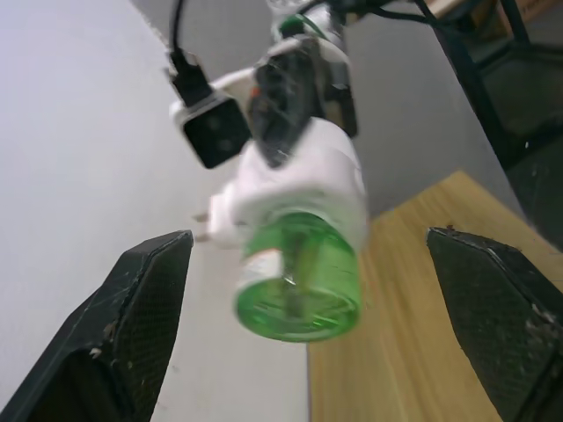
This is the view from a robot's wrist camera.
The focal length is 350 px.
(1) distance camera the spot at pixel (x=395, y=395)
(in mm) Leave out the unit.
Solution: 323
(2) Which is closest to the camera between the spot at pixel (x=294, y=395) and the spot at pixel (x=141, y=265)?
Solution: spot at pixel (x=141, y=265)
(3) Is the separation between the spot at pixel (x=480, y=338) and the camera under 100 millimetres? Yes or no?
Solution: Yes.
